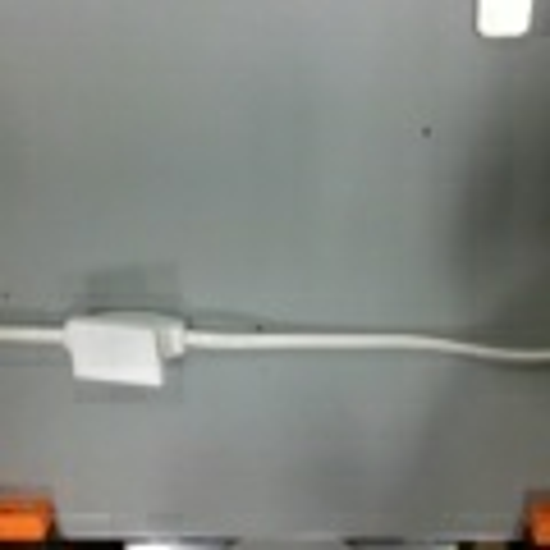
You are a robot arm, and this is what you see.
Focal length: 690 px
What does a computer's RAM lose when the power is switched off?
Its stored data
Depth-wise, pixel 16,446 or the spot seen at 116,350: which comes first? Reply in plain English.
Between pixel 16,446 and the spot seen at 116,350, the one closer to the camera is the spot seen at 116,350.
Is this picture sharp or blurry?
Blurry and low resolution
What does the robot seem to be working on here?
Possibly handling a cable
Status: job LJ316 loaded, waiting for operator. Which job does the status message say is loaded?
LJ316
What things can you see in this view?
White cable with a blocky white piece, grey surface, orange parts at the bottom corners, white object at the top
